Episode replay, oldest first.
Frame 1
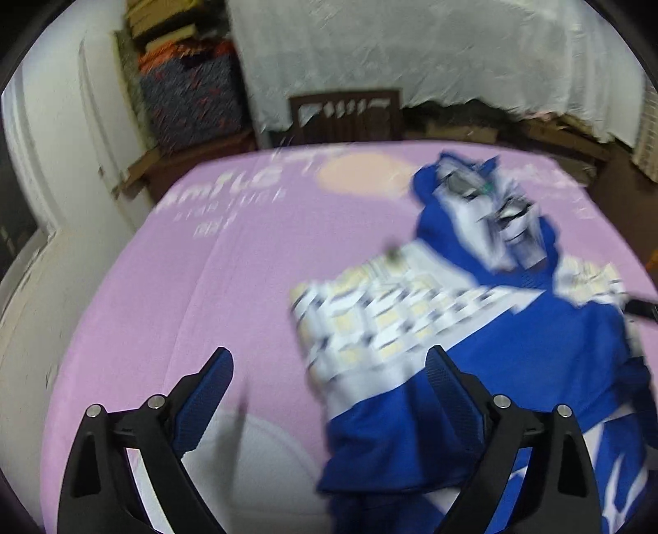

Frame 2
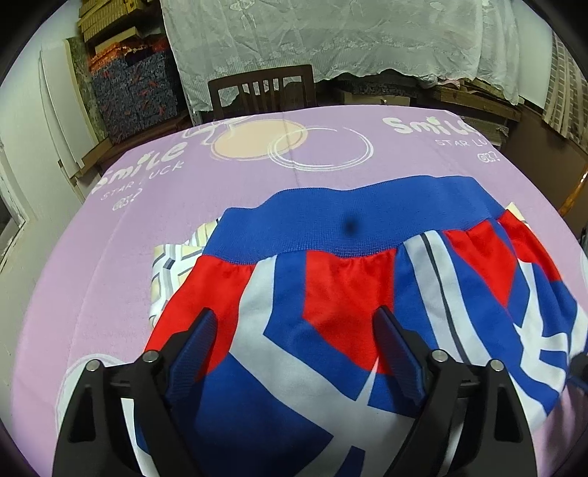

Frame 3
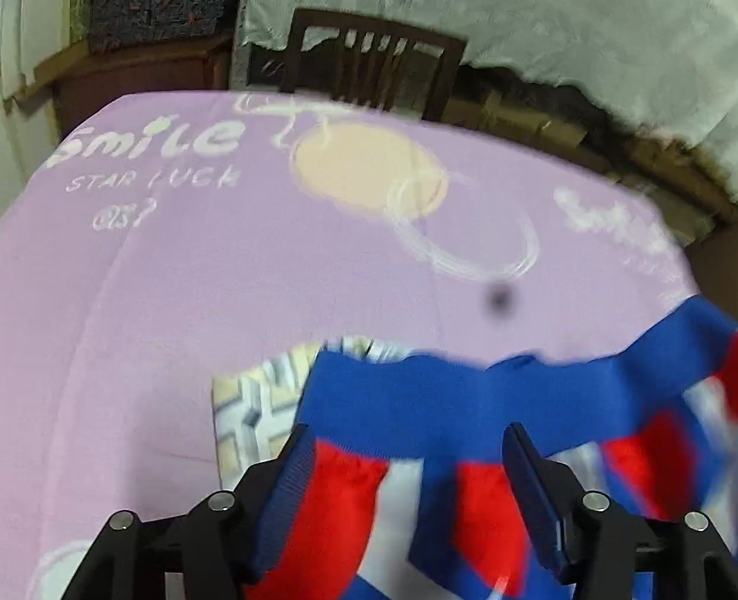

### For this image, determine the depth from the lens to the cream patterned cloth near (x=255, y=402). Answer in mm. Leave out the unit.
166

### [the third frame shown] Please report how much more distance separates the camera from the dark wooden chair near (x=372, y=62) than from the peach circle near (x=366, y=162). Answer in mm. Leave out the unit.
356

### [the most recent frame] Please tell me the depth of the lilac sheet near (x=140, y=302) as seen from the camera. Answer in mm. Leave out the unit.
207

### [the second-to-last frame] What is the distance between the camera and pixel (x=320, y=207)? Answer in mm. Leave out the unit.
140

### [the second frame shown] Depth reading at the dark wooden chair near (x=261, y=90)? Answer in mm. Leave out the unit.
669

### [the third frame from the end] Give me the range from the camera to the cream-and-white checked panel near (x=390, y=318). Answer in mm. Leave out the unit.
175

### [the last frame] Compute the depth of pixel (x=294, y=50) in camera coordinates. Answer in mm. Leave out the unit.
563

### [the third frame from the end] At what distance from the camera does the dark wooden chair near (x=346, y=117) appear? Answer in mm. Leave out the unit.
761

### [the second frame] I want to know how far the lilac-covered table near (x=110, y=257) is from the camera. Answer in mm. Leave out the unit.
194

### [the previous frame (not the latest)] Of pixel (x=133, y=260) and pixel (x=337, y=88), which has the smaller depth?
pixel (x=133, y=260)

